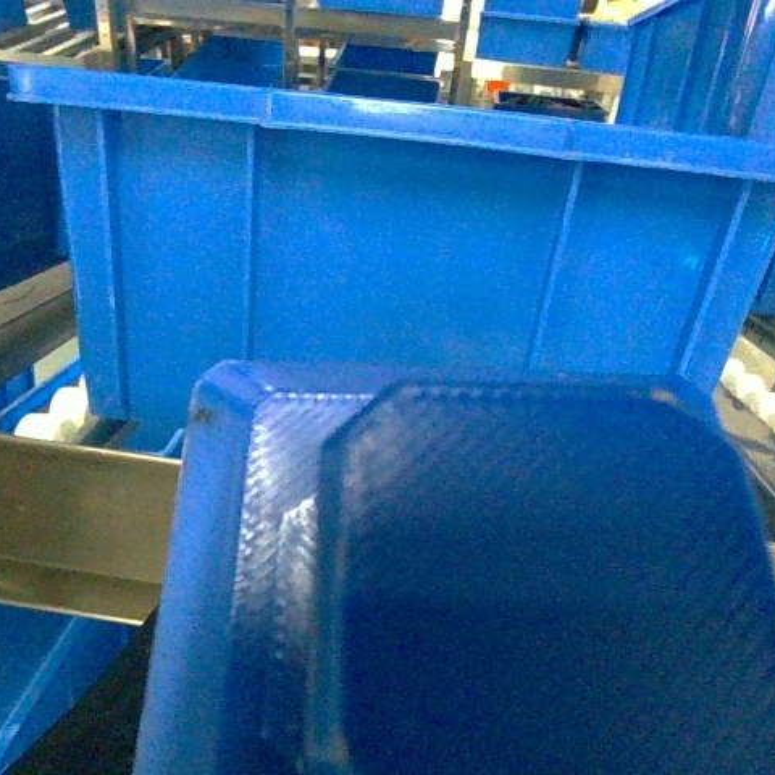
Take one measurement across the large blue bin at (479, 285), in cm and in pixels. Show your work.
Actual span ≈ 30.6 cm
Endpoints: (71, 246), (746, 312)
Apparent span = √((746 - 71)² + (312 - 246)²) = 678 px
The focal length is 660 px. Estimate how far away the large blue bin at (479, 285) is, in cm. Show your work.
Distance from the camera = focal length × actual span / apparent span = 660 × 30.6 / 678 = 29.8 cm
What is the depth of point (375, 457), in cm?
6.4
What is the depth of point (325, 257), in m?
0.293
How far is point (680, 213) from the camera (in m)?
0.272
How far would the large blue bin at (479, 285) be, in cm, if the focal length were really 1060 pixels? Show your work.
Distance from the camera = focal length × actual span / apparent span = 1060 × 30.6 / 678 = 47.8 cm
